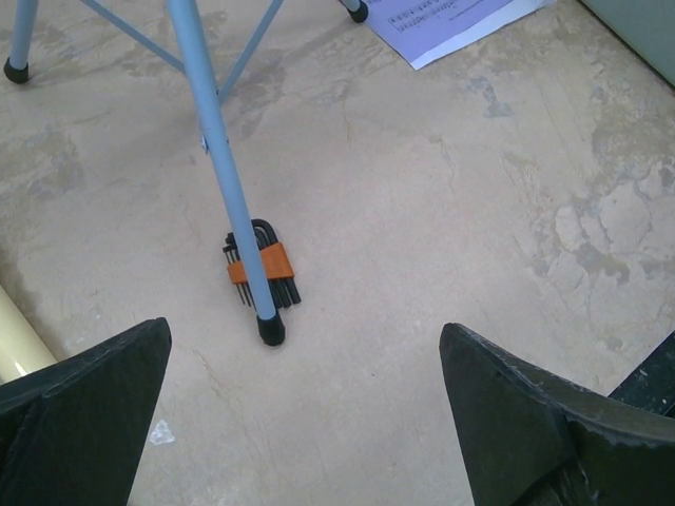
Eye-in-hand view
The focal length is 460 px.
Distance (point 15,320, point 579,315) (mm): 436
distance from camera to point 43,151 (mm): 410
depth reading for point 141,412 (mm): 125
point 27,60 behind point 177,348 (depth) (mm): 70
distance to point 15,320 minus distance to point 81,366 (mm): 221
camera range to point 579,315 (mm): 377
